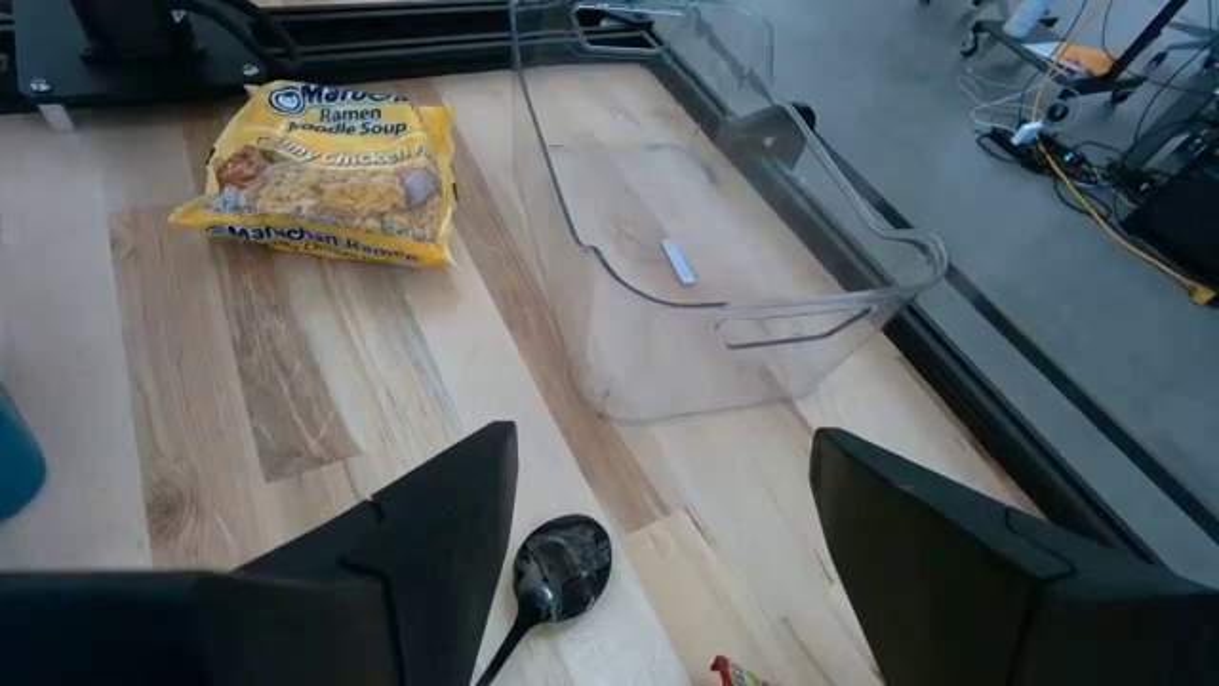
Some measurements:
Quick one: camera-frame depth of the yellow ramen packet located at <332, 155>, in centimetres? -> Approx. 33.5 cm
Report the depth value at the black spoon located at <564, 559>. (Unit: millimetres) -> Approx. 264 mm
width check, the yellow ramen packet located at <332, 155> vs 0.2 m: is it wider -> No
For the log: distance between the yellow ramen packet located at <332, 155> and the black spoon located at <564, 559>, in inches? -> Approx. 9.7 in
